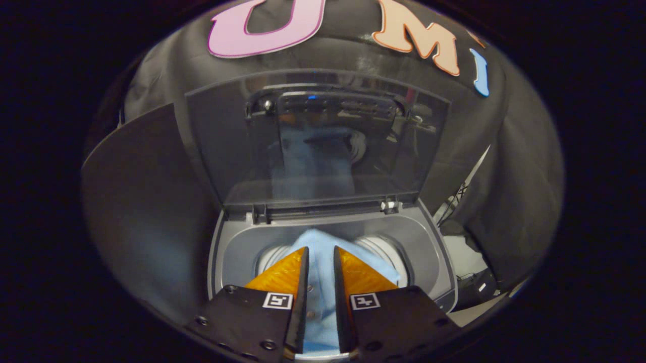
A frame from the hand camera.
Query: The point at (x=389, y=179) is less than 36 centimeters from camera, true?
Result: yep
Query: Distance of the point at (x=350, y=203) from the lens? Give it in cm.
Result: 29.8 centimeters
Query: Based on this photo, what's the distance between the point at (x=389, y=179) and the point at (x=342, y=179)? Give it in cm.
Result: 8.7 centimeters
Query: please estimate depth for the point at (x=414, y=80)
Give it in cm.
Result: 24.9 centimeters
Query: Find the real distance, not the image one, between the point at (x=435, y=203) and the point at (x=460, y=179). Give it in cm.
Result: 20.2 centimeters
Query: Along the viewing direction, how far away is the point at (x=217, y=169)? Give it in cm.
Result: 21.2 centimeters
